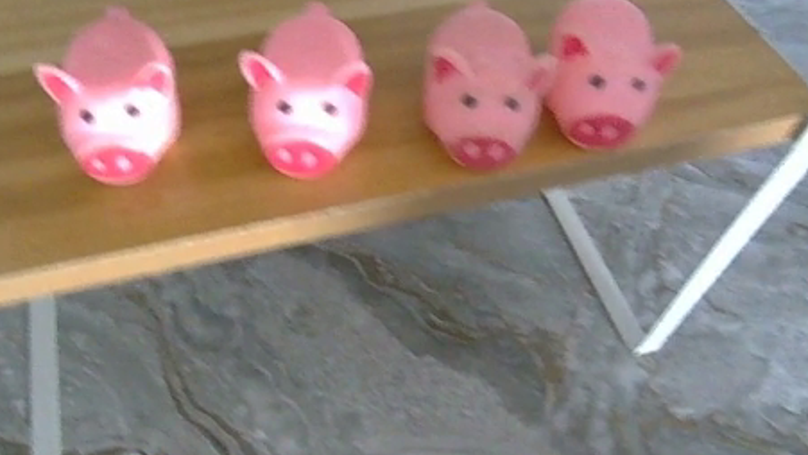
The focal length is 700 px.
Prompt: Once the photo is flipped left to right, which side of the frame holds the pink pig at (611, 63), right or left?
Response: Left.

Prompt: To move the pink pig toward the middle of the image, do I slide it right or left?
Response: Left.

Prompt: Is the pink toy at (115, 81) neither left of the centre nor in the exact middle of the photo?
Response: No.

